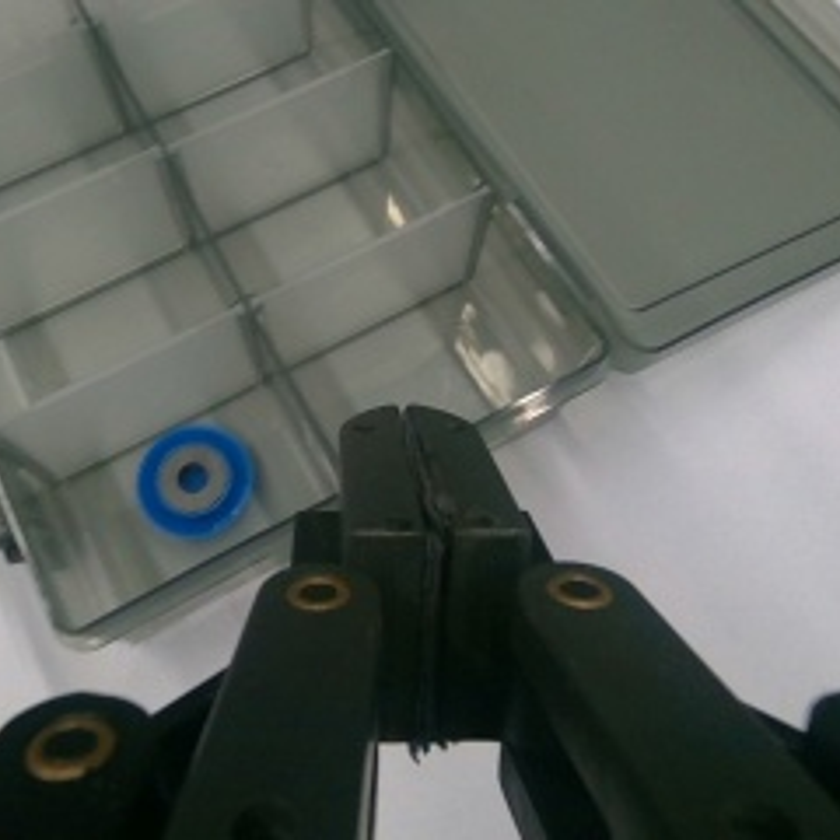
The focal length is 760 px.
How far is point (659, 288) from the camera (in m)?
0.213
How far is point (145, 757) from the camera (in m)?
0.055
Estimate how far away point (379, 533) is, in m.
0.079
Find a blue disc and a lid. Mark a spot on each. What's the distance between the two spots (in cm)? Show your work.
Blue disc: pixel (194, 481), depth ≈ 19.3 cm
Lid: pixel (715, 141), depth ≈ 22.9 cm
Gap across the image ≈ 18.1 cm
Depth gap = 22.9 − 19.3 = 3.6 cm
Total distance = √(gap across the image² + depth gap²) = √(18.1² + 3.6²) = 18.5 cm
